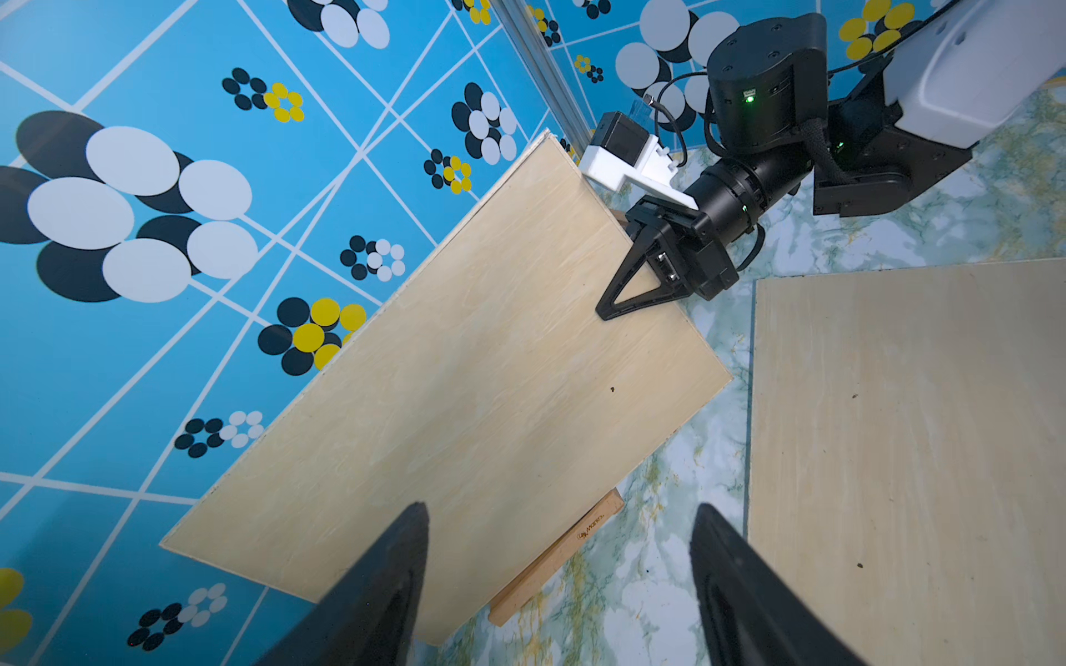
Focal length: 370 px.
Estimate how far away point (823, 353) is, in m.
0.410
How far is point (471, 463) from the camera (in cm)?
35.9
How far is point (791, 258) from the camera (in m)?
0.484
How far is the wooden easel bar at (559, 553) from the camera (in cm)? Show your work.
Actual span ≈ 21.6 cm
Edges: (489, 619), (621, 497)
Span in pixels = sqrt((621 - 489)^2 + (619 - 497)^2) = 180 px
Distance from the camera = focal length * actual span / span in pixels = 370 * 21.6 / 180 = 44.4 cm
